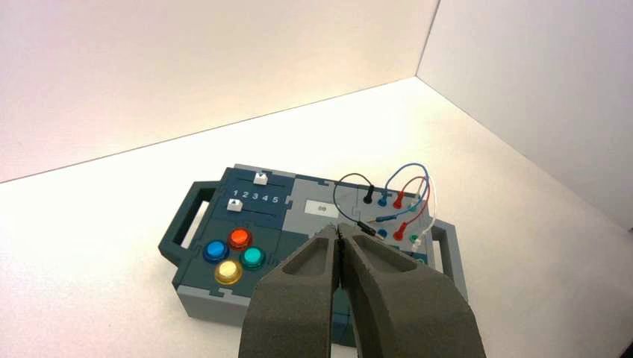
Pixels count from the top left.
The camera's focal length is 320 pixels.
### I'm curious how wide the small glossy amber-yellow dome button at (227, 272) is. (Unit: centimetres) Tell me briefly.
It measures about 3.1 cm.

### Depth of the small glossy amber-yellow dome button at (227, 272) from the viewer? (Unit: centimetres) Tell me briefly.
38.2 cm.

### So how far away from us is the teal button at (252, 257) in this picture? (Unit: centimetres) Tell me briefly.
Roughly 39.9 cm.

